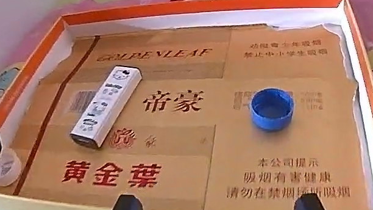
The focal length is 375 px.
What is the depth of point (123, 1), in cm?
45.1
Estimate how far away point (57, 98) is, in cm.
31.6
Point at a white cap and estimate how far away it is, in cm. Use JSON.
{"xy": [6, 165], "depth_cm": 26.1}
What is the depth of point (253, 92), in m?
0.29
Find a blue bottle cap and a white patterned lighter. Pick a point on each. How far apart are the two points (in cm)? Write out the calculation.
Blue bottle cap: at (270, 108), depth ≈ 27.4 cm
White patterned lighter: at (107, 108), depth ≈ 28.3 cm
Offset in the image plane ≈ 12.5 cm
Depth offset = 28.3 - 27.4 = 0.9 cm
Total distance = √(offset in the image plane² + depth offset²) = √(12.5² + 0.9²) = 12.5 cm
